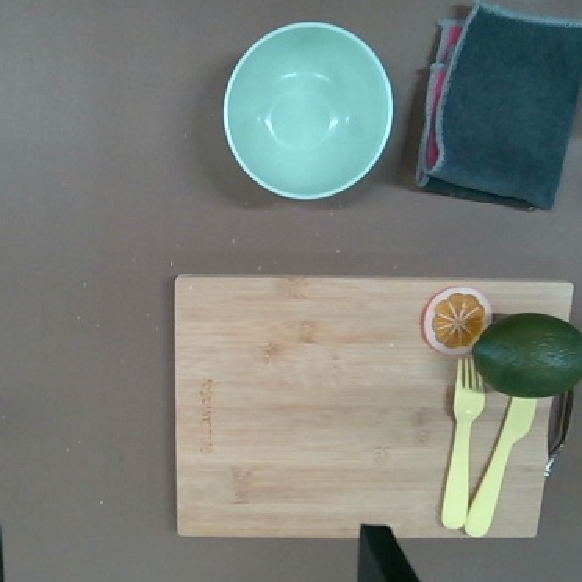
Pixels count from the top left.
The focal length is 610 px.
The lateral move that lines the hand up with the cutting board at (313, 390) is 9 centimetres to the right.
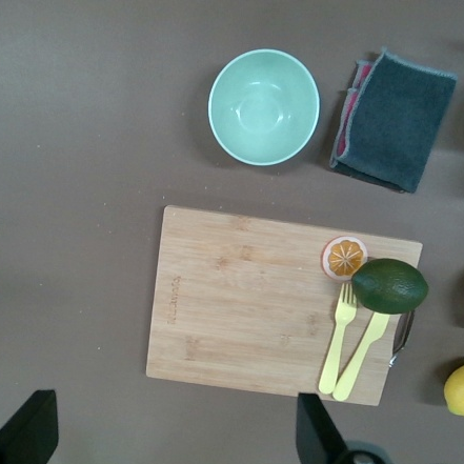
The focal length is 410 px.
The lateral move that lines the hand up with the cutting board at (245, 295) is 6 centimetres to the right.
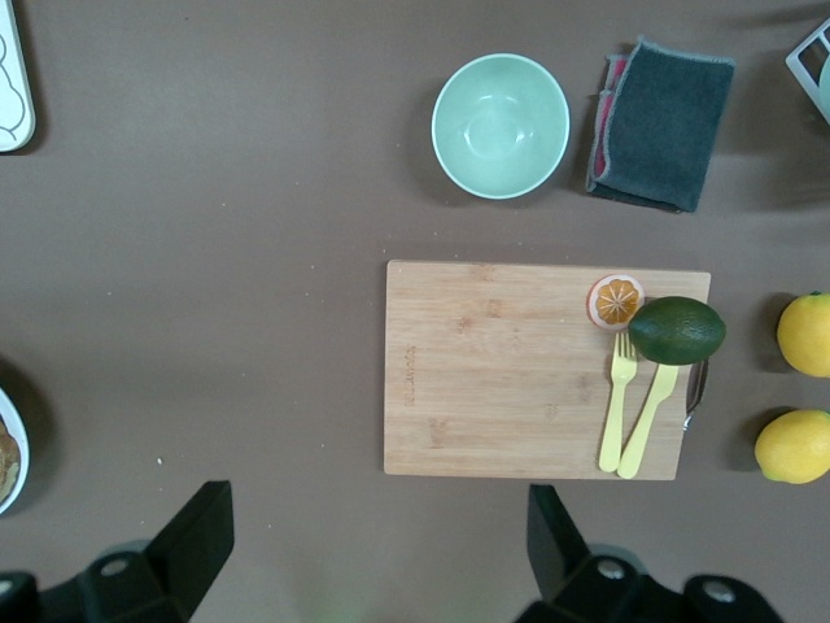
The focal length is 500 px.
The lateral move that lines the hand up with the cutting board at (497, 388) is 10 centimetres to the right.
